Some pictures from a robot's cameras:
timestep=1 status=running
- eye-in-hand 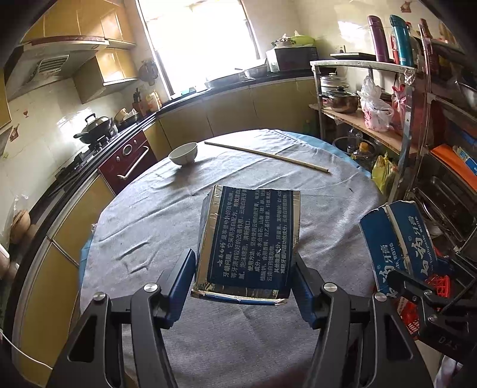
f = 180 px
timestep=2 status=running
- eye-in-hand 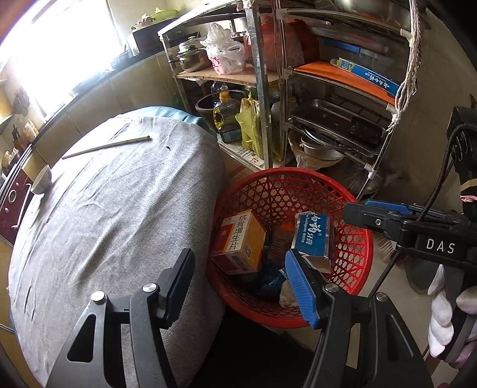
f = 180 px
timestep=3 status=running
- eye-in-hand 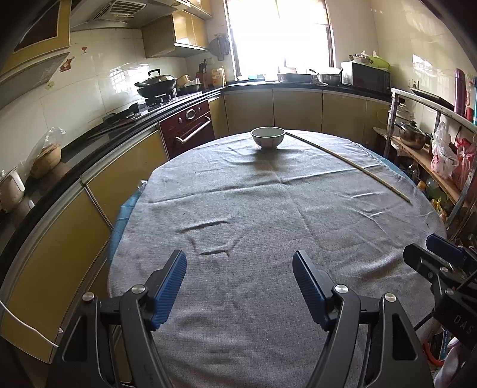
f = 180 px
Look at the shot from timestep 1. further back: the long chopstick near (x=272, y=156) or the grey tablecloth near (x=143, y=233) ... The long chopstick
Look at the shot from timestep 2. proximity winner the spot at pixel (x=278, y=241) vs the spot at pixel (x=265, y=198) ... The spot at pixel (x=278, y=241)
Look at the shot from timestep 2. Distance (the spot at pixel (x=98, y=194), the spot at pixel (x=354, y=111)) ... 90 centimeters
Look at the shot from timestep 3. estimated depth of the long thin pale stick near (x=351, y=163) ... 48 centimeters
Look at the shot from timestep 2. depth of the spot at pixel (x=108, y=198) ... 26 centimeters
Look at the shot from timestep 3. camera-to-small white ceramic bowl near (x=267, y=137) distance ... 55 centimeters
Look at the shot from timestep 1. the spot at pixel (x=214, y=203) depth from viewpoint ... 11 centimeters
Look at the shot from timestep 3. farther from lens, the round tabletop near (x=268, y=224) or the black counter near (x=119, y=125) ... The black counter
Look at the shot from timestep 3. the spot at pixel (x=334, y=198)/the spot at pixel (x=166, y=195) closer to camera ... The spot at pixel (x=334, y=198)
